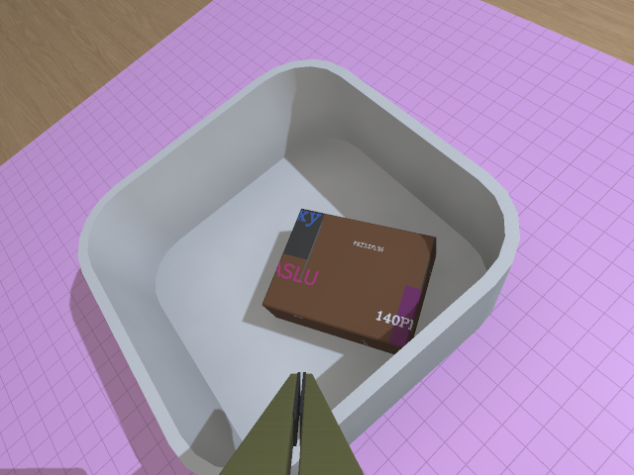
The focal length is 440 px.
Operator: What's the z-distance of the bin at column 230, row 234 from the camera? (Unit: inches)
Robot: Approximately 11.1 in.
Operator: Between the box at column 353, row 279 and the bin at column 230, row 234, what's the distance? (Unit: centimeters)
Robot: Approximately 9.9 cm.
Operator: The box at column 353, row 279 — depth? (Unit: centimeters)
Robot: Approximately 22.2 cm.
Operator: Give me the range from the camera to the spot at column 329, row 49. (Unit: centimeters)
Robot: Approximately 34.0 cm.
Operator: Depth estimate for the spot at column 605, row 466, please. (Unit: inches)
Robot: Approximately 7.4 in.
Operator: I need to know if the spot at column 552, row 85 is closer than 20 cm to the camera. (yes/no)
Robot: No.
